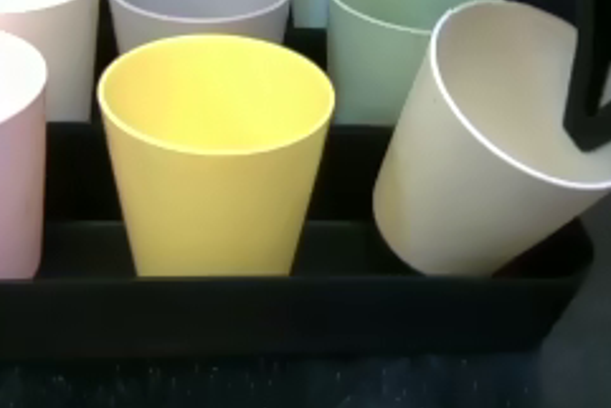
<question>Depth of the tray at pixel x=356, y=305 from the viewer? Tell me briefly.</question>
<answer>Close to 10.7 inches.</answer>
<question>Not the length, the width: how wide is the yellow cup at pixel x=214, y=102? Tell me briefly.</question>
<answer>The yellow cup at pixel x=214, y=102: about 2.5 inches.</answer>
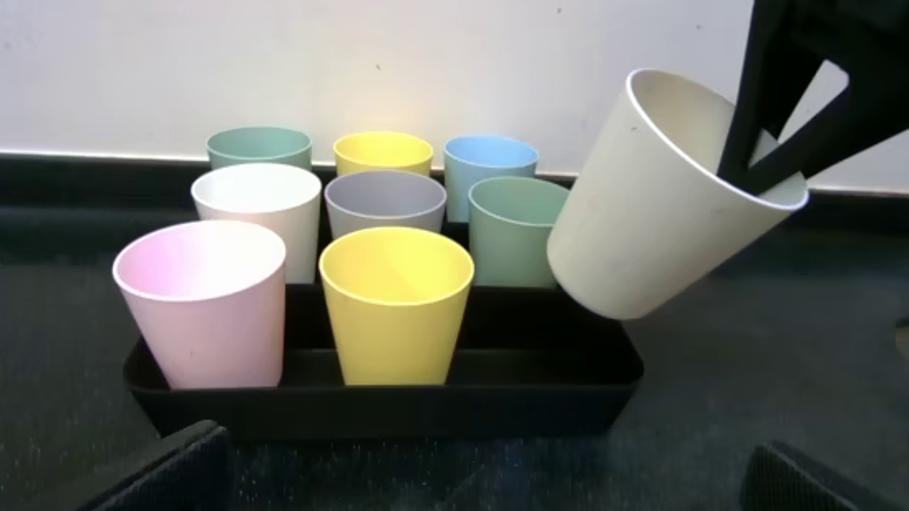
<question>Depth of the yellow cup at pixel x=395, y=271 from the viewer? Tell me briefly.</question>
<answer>Close to 11.9 inches.</answer>
